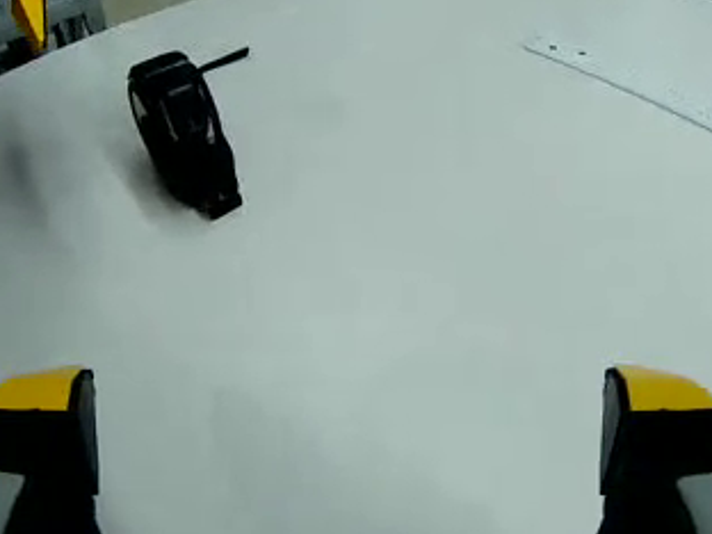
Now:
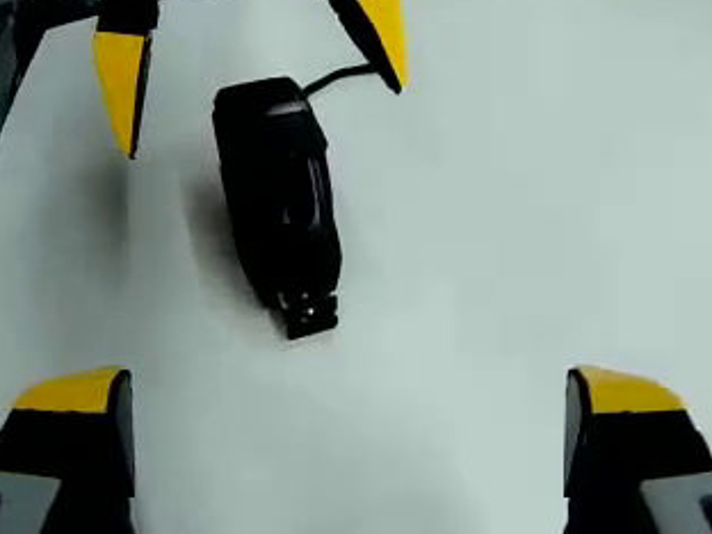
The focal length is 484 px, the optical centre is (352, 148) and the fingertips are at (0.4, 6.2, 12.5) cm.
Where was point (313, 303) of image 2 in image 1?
[225, 196]
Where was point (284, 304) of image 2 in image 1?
[207, 206]
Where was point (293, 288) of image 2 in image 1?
[210, 188]
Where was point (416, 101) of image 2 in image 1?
[284, 83]
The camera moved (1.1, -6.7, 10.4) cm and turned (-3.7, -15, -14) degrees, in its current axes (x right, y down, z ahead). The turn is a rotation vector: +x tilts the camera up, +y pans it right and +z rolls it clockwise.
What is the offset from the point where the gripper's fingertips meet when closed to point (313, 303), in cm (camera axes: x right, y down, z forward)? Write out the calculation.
In image 1: (225, 196)
Lens distortion: small
With the camera's turn undone = (225, 196) rotated by (3.7, 15, 14) degrees = (350, 148)
Shift in y = 148 - 303 = -155 px
Pixels from centre = 148 - 148 = 0 px
Depth = (focal length * move down - pixels from centre * move ahead) / shift = (484 * (-6.7) - 0 * 10.4) / (-155) = (-3242.8 - 0) / (-155) = -3242.8 / (-155) = 20.9 cm
Right of the camera ≈ -1.8 cm
Down from the camera ≈ 6.9 cm
From the fingertips = (right, down, depth) - fingertips = (-1.8, 6.9, 20.9) - (0.4, 6.2, 12.5) = (-2.2, 0.7, 8.4) cm
Between the fingers? no
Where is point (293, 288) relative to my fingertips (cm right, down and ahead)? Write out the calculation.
In image 1: (210, 188)
Lens distortion: small
With the camera's turn undone = (210, 188) rotated by (3.7, 15, 14) degrees = (338, 137)
Shift in y = 137 - 288 = -151 px
Pixels from centre = 137 - 148 = -11 px
Depth = (focal length * move down - pixels from centre * move ahead) / shift = (484 * (-6.7) - (-11) * 10.4) / (-151) = (-3242.8 - (-114.4)) / (-151) = -3128.4 / (-151) = 20.7 cm
Right of the camera ≈ -2.6 cm
Down from the camera ≈ 6.2 cm
From the fingertips = (right, down, depth) - fingertips = (-2.6, 6.2, 20.7) - (0.4, 6.2, 12.5) = (-3.0, 0.0, 8.2) cm
Between the fingers? no
